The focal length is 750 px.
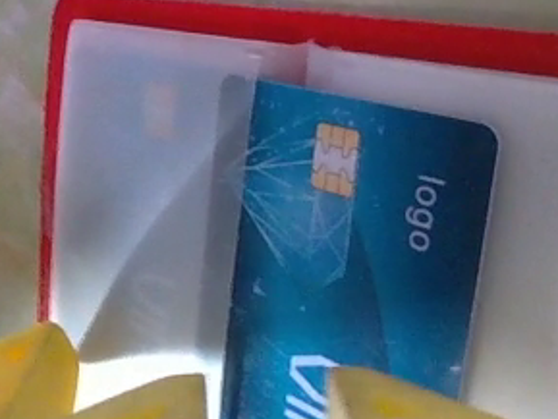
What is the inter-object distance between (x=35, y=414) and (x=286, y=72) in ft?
0.27

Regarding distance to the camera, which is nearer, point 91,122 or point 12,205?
point 91,122

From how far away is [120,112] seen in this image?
0.513 ft

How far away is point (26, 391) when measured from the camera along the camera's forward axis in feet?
0.49

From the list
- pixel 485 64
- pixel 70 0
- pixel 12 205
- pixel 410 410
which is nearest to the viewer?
pixel 410 410

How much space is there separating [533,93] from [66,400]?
116mm

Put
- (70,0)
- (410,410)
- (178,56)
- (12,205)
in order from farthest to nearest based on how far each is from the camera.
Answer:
(12,205) > (70,0) > (178,56) > (410,410)

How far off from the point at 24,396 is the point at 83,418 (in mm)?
74

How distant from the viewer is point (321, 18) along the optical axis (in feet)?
0.42

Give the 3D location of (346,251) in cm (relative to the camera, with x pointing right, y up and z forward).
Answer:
(1.1, -0.7, 12.5)

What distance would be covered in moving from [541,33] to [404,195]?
31 mm

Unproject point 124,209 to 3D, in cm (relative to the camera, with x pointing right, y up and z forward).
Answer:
(-3.3, 0.0, 16.0)

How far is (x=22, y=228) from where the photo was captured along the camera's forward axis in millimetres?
201

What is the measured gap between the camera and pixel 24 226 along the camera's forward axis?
0.657 ft

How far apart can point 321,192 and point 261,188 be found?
0.01 m

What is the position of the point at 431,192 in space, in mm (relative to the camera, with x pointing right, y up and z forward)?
(23, 3, 115)

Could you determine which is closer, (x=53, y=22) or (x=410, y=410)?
(x=410, y=410)

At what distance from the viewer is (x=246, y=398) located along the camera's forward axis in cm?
14.4

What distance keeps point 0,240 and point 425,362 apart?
5.28 inches

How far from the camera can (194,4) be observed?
0.484ft

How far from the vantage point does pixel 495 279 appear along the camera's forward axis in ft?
0.37

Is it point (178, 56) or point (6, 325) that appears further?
point (6, 325)

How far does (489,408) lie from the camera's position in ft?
0.38
